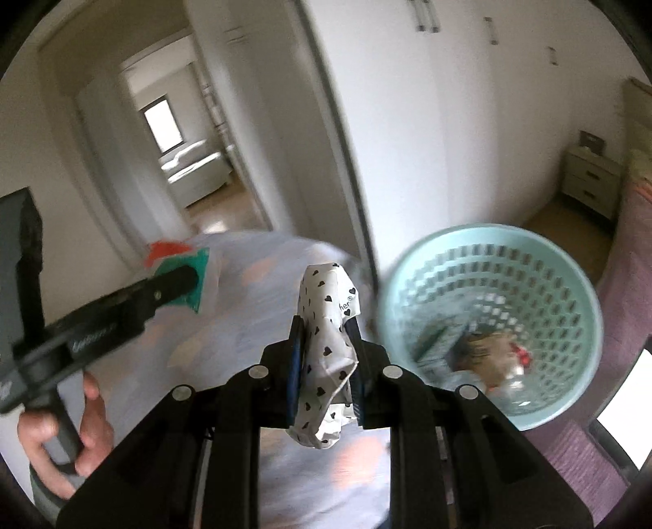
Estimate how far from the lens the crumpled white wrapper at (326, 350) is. 90 millimetres
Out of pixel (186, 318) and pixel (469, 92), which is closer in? pixel (186, 318)
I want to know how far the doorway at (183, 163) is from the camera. 3662 millimetres
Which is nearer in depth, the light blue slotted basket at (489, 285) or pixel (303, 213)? the light blue slotted basket at (489, 285)
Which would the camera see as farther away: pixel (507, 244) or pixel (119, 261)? pixel (119, 261)
